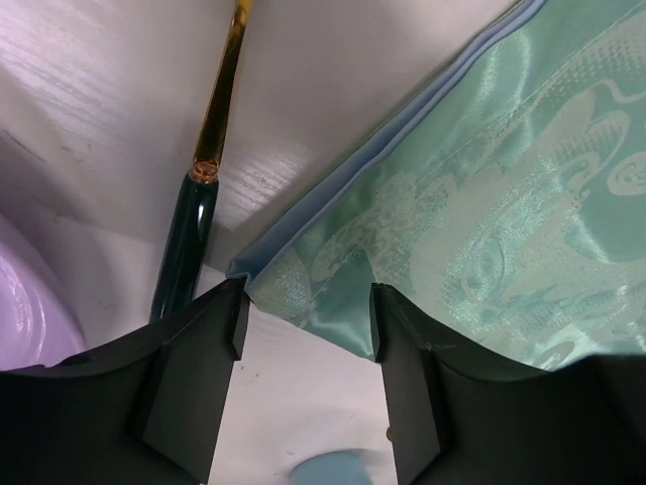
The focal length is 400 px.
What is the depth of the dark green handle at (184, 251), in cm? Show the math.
Physical size ≈ 1.3 cm
Endpoints: (166, 247), (203, 256)
Size in the image = √((203 - 166)² + (256 - 247)²) = 38 px
Depth = focal length × physical size / size in the image = 400 × 1.3 / 38 = 13.7 cm
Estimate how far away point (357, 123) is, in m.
0.122
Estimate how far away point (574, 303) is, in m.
0.227
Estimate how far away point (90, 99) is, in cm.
10.1
